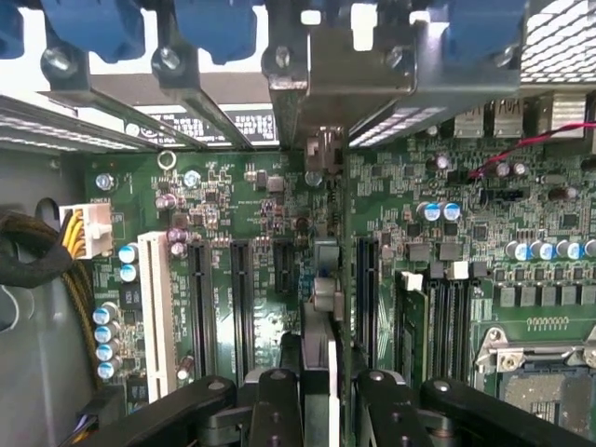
camera to the metal bracket bays @ 307,83 distance pls
Use m. Reply in plain English.

Roughly 0.069 m from the viewpoint.

camera to the green motherboard @ 251,233 distance pls
Use m. Reply in plain English.

Roughly 0.179 m from the viewpoint.

camera to the point at 186,188 distance pls
Use m. Reply in plain English.

Roughly 0.176 m from the viewpoint.

camera to the point at 574,300 distance pls
Use m. Reply in plain English.

Roughly 0.180 m from the viewpoint.

camera to the point at 449,47 distance pls
Use m. Reply in plain English.

Roughly 0.061 m from the viewpoint.

